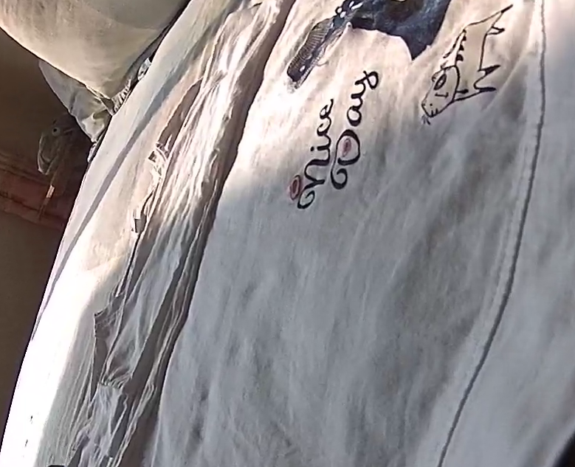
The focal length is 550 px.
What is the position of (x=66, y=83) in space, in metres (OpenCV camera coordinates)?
(-0.669, -0.490, 1.574)

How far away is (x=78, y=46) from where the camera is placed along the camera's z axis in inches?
43.07

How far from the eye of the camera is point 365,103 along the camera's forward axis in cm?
26.1

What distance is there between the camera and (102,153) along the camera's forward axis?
1.37m

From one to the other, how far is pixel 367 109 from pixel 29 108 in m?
2.57

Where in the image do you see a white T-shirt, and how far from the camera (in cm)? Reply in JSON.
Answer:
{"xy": [336, 302], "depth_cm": 21.7}

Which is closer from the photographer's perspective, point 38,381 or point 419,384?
point 419,384

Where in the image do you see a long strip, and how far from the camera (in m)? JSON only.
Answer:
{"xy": [181, 155], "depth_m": 0.499}

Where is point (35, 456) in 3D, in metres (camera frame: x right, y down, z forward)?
(-0.347, 0.294, 0.651)

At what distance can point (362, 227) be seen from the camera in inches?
8.84

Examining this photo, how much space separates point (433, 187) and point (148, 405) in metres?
0.25

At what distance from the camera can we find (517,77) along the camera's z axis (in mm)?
177

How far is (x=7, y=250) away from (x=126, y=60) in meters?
1.59

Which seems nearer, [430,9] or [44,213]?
[430,9]

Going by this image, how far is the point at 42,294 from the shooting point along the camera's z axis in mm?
2370

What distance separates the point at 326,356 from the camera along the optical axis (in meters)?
0.21

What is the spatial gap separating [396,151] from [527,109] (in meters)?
0.07

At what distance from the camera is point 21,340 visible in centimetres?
229.6

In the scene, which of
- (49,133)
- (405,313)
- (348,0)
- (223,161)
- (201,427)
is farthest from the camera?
(49,133)
